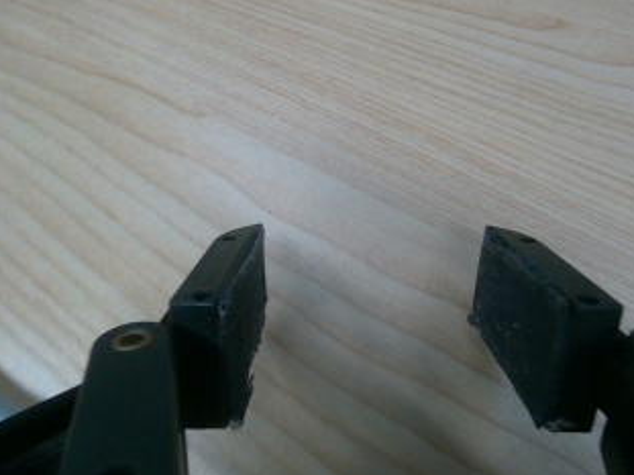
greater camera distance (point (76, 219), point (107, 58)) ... point (107, 58)
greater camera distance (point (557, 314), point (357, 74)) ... point (357, 74)
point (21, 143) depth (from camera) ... 146 mm
